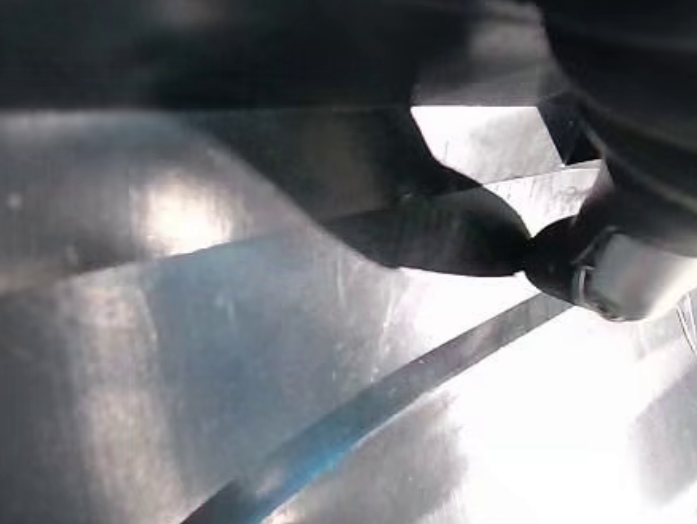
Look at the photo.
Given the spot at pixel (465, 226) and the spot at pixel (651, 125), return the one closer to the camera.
spot at pixel (651, 125)

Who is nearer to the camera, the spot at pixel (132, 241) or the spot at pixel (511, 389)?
spot at pixel (132, 241)

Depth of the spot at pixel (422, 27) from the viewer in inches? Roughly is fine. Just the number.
3

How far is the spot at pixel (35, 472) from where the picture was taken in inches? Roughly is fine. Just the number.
3

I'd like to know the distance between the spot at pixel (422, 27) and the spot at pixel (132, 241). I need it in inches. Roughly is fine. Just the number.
2

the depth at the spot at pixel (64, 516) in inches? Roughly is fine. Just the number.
3

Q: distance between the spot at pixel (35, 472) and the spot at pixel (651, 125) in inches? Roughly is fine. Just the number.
4

